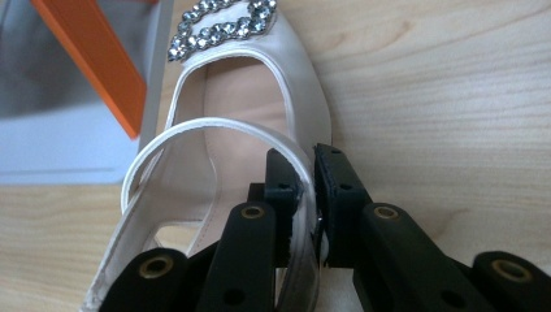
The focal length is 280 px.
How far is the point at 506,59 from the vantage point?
131 mm

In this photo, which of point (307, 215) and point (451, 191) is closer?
point (307, 215)

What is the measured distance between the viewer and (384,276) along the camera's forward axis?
0.06m

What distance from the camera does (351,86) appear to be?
0.514 feet

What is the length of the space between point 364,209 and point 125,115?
16.6cm

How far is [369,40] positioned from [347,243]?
12.5 centimetres

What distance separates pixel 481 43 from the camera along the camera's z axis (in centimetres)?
13.6

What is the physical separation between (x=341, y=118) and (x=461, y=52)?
0.07 m

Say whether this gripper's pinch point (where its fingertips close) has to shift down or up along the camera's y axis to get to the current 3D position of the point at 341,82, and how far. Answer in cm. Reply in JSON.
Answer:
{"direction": "up", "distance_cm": 4.8}

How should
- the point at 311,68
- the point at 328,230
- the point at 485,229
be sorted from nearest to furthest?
the point at 328,230, the point at 485,229, the point at 311,68

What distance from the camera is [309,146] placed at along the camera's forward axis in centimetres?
11.9

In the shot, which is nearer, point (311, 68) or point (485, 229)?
point (485, 229)

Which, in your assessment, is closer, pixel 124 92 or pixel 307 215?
pixel 307 215

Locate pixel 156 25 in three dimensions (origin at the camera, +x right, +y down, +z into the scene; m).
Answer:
(-0.089, -0.098, 0.211)

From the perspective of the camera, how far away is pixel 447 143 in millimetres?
133

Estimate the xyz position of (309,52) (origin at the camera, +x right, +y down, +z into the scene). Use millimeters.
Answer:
(21, -62, 171)

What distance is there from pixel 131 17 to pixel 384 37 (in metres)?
0.19

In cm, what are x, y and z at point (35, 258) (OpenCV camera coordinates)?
(-18.9, 8.1, 22.1)

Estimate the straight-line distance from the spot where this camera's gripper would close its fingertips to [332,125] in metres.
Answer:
0.06

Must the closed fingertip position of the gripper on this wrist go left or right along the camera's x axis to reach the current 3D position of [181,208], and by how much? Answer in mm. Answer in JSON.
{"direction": "left", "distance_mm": 59}

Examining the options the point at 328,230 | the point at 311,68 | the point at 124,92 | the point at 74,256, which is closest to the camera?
the point at 328,230

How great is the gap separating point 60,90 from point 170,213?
0.613 feet

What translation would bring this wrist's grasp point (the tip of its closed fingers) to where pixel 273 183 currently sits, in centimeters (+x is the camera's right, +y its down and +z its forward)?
(-0.9, 0.1, -3.2)

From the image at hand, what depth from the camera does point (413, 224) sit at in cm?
6.7

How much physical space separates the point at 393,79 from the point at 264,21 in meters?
0.08

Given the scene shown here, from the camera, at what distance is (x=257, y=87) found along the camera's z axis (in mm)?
164

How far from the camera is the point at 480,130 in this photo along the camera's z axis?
12.9 centimetres
